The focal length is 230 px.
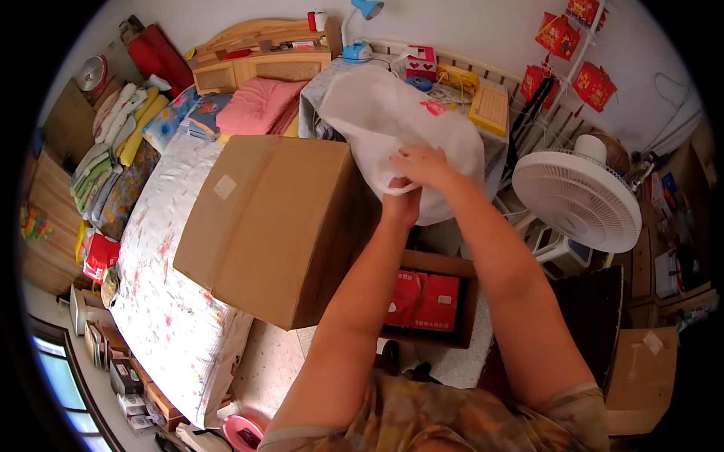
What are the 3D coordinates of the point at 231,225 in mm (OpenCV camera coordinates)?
(-354, -24, 496)

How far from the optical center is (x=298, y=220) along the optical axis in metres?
0.49

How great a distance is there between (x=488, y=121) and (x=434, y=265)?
647 mm

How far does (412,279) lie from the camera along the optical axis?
1.01 meters

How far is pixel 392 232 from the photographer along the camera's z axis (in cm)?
35.1

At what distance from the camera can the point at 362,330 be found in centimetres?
26.9

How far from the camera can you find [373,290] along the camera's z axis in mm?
303

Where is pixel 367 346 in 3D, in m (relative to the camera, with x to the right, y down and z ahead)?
(-0.008, 0.139, 0.267)

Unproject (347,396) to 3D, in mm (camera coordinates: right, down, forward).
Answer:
(-27, 159, 187)

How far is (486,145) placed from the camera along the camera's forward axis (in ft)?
2.35

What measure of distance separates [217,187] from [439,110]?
62.9 centimetres

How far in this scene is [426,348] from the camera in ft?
3.75

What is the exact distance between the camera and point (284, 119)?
3.395 ft

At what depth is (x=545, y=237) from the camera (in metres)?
1.05
